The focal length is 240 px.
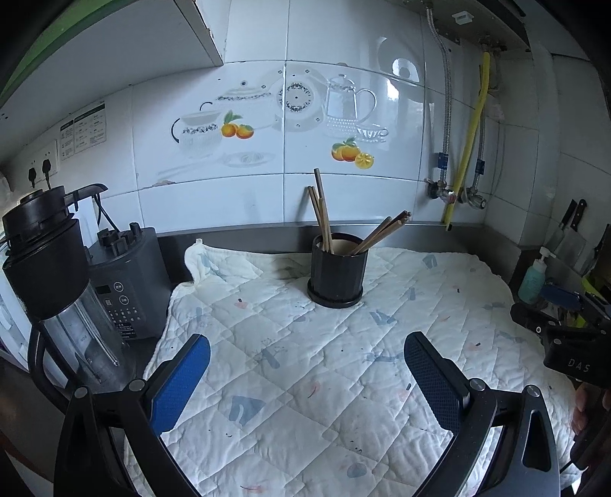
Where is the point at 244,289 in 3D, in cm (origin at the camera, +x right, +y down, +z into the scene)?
(-12.8, 5.0, 47.6)

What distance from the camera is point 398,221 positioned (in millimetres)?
326

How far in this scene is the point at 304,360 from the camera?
330mm

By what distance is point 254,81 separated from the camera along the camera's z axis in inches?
13.66

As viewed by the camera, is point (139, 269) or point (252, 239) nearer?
point (139, 269)

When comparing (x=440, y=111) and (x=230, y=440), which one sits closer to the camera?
(x=230, y=440)

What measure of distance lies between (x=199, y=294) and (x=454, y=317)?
530 millimetres

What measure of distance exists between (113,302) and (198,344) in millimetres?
317

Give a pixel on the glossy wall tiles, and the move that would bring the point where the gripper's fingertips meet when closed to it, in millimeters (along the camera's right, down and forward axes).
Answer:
[397,73], offset (208, -471, 239)

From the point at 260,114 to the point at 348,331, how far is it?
1.438 feet

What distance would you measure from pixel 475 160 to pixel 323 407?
680 mm

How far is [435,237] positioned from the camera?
1.887 feet

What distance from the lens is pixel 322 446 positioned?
214 mm

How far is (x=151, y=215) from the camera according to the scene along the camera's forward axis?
0.436 metres

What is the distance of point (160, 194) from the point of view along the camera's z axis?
42.0cm

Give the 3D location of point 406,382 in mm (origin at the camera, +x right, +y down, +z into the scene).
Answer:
(146, 169, 289)

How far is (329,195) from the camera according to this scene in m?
0.500

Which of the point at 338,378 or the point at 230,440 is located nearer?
the point at 230,440
